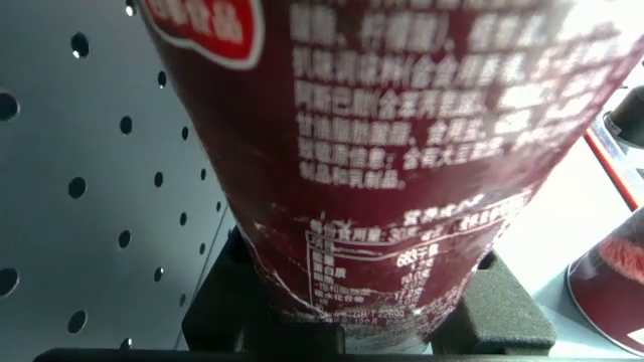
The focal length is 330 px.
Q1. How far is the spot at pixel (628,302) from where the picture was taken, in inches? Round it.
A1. 7in

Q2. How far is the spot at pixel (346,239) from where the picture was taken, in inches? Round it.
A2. 2in

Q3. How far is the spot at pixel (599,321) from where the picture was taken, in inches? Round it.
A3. 7in

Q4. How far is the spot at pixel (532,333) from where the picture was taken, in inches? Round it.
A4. 3in

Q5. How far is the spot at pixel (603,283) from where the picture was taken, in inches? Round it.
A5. 7in

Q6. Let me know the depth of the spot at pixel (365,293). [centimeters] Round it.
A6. 6cm

